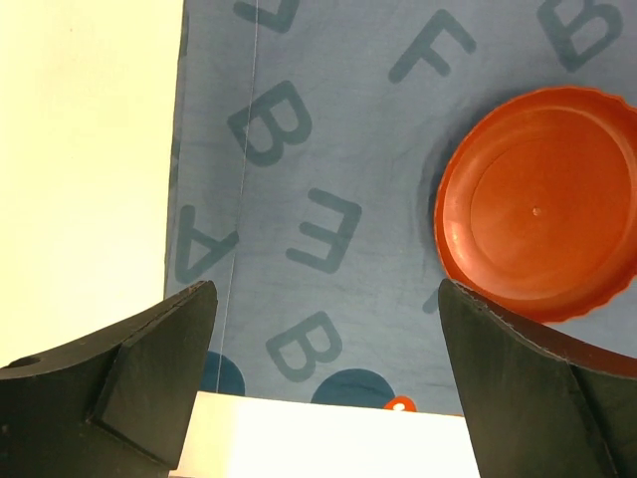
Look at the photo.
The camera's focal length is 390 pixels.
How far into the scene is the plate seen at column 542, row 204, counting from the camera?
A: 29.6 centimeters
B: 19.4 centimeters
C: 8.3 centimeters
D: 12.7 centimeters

A

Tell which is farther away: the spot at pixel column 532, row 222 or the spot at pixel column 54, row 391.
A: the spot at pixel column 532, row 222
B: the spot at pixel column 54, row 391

A

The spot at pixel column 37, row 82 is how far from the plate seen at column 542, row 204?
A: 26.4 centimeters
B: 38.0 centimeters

B

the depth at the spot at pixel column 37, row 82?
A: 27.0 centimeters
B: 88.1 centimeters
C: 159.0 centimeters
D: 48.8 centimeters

A

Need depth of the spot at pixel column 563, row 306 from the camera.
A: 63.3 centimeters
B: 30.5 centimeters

B

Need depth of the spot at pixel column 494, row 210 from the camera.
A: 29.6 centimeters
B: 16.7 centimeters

A

